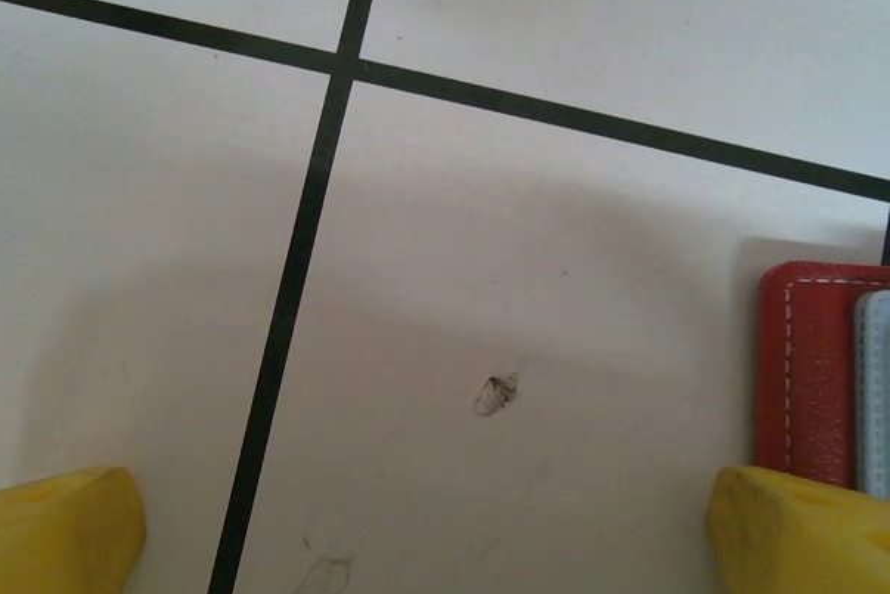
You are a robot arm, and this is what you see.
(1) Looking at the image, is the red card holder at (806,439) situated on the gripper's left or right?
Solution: right
